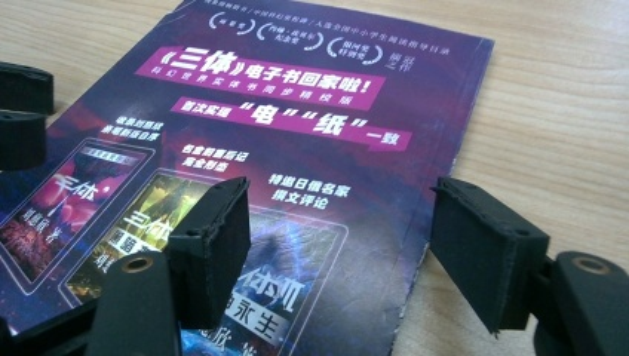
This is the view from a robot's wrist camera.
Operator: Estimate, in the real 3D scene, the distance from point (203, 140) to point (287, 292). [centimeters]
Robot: About 8.1 centimeters.
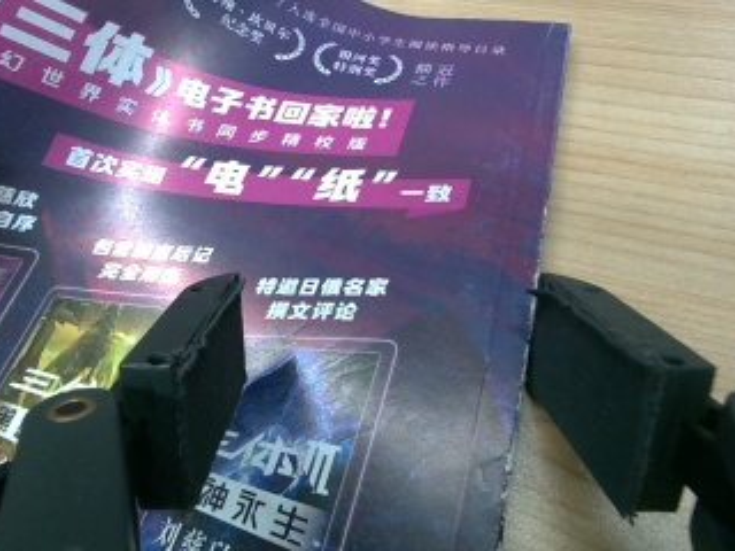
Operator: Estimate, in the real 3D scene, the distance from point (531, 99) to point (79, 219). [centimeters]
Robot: About 12.5 centimeters.
